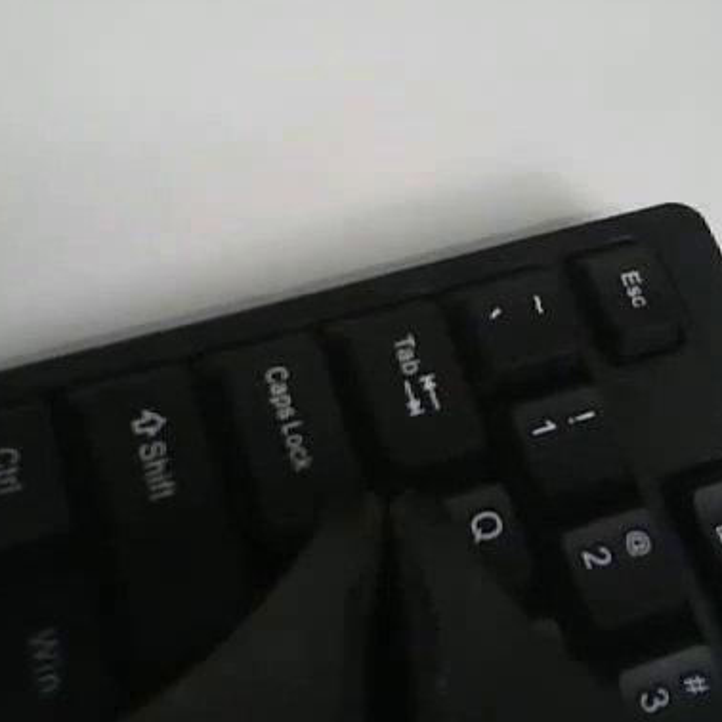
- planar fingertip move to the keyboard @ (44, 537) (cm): 4 left, 1 up
